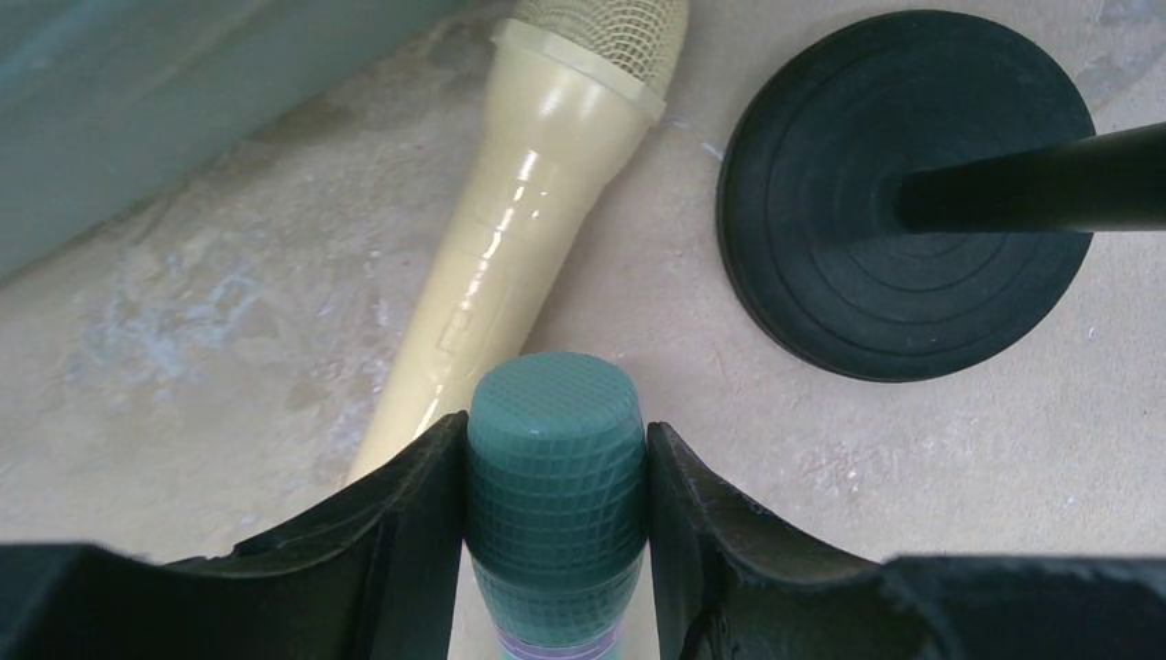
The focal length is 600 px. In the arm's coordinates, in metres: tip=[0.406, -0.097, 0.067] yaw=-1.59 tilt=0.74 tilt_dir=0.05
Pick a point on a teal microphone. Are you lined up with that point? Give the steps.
Teal microphone: at (556, 512)
Going straight down, the gripper lands at: (561, 430)
Error right in the image ≈ 0.002 m
Error up in the image ≈ -0.009 m
Image right, in the arm's axes = (cos(yaw), sin(yaw)) = (cos(-1.59), sin(-1.59)) = (-0.019, -1.000)
Image up, in the arm's axes = (-sin(yaw), cos(yaw)) = (1.000, -0.019)
Move = error right · image right + error up · image up = 0.002 · (-0.019, -1.000) + (-0.009) · (1.000, -0.019) = (-0.009, -0.002) m
New position = tip + move = (0.406, -0.097) + (-0.009, -0.002) = (0.397, -0.099) m
Distance to move = √((-0.009)² + (-0.002)²) = 0.009 m
Lined up (within 0.02 m)? 0.009 < 0.02, so yes
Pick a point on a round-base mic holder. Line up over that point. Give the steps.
Round-base mic holder: at (920, 186)
Going straight down, the gripper lands at: (561, 430)
Error right in the image ≈ 0.094 m
Error up in the image ≈ 0.063 m
Image right, in the arm's axes = (cos(yaw), sin(yaw)) = (cos(-1.59), sin(-1.59)) = (-0.019, -1.000)
Image up, in the arm's axes = (-sin(yaw), cos(yaw)) = (1.000, -0.019)
Move = error right · image right + error up · image up = 0.094 · (-0.019, -1.000) + 0.063 · (1.000, -0.019) = (0.061, -0.095) m
New position = tip + move = (0.406, -0.097) + (0.061, -0.095) = (0.467, -0.192) m
Distance to move = √(0.061² + (-0.095)²) = 0.113 m
Lined up before moving (within 0.02 m)? 0.113 ≥ 0.02, so no
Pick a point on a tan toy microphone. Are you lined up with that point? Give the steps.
Tan toy microphone: at (589, 51)
Going straight down, the gripper lands at: (561, 430)
Error right in the image ≈ 0.006 m
Error up in the image ≈ 0.091 m
Image right, in the arm's axes = (cos(yaw), sin(yaw)) = (cos(-1.59), sin(-1.59)) = (-0.019, -1.000)
Image up, in the arm's axes = (-sin(yaw), cos(yaw)) = (1.000, -0.019)
Move = error right · image right + error up · image up = 0.006 · (-0.019, -1.000) + 0.091 · (1.000, -0.019) = (0.091, -0.008) m
New position = tip + move = (0.406, -0.097) + (0.091, -0.008) = (0.497, -0.105) m
Distance to move = √(0.091² + (-0.008)²) = 0.091 m
Lined up (within 0.02 m)? 0.091 ≥ 0.02, so no
